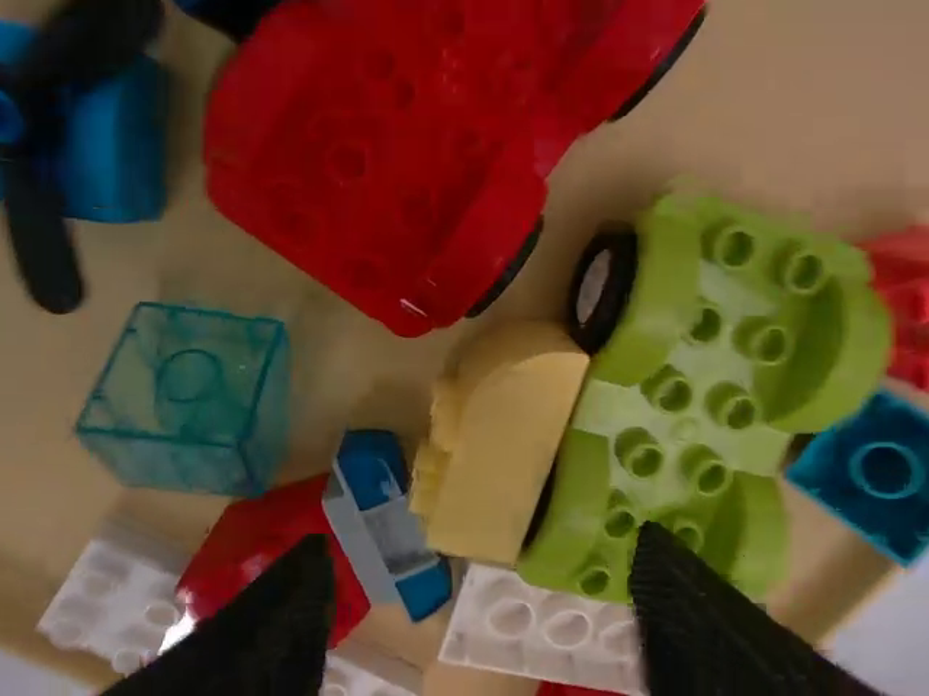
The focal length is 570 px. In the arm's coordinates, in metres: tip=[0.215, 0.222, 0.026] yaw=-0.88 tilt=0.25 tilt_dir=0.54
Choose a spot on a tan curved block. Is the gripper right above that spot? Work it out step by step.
Tan curved block: pixel (511, 444)
Where the gripper would land: (475, 496)
Offset right in the picture ≈ 0.007 m
Offset up in the picture ≈ 0.012 m
Picture right, in the arm's axes = (cos(yaw), sin(yaw)) = (cos(-0.88), sin(-0.88)) = (0.637, -0.771)
Picture up, in the arm's axes = (-sin(yaw), cos(yaw)) = (0.771, 0.637)
Move = offset right × picture right + offset up × picture up = 0.007 × (0.637, -0.771) + 0.012 × (0.771, 0.637) = (0.014, 0.002) m
Goal = tip + move = (0.215, 0.222) + (0.014, 0.002) = (0.229, 0.224) m
Length of the move = √(0.014² + 0.002²) = 0.014 m
Lined up (within 0.02 m)? 0.014 < 0.02, so yes
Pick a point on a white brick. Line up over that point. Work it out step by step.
White brick: pixel (539, 627)
Where the gripper would land: (475, 496)
Offset right in the picture ≈ 0.017 m
Offset up in the picture ≈ -0.045 m
Picture right, in the arm's axes = (cos(yaw), sin(yaw)) = (cos(-0.88), sin(-0.88)) = (0.637, -0.771)
Picture up, in the arm's axes = (-sin(yaw), cos(yaw)) = (0.771, 0.637)
Move = offset right × picture right + offset up × picture up = 0.017 × (0.637, -0.771) + (-0.045) × (0.771, 0.637) = (-0.024, -0.042) m
Goal = tip + move = (0.215, 0.222) + (-0.024, -0.042) = (0.191, 0.180) m
Length of the move = √((-0.024)² + (-0.042)²) = 0.048 m
Lined up to begin with (within 0.02 m)? 0.048 ≥ 0.02, so no
